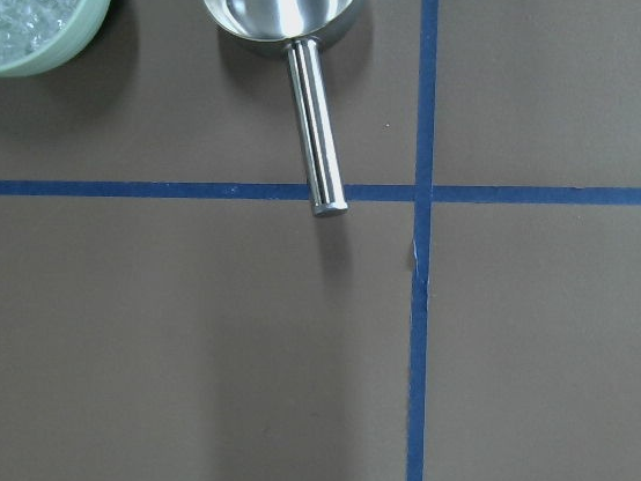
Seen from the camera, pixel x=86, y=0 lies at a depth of 0.29m.
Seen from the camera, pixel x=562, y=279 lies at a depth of 0.31m.
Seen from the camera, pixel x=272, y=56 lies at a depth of 0.31m.
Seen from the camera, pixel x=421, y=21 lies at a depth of 0.33m.
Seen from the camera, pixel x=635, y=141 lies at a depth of 0.31m.
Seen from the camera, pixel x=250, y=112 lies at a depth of 0.34m.
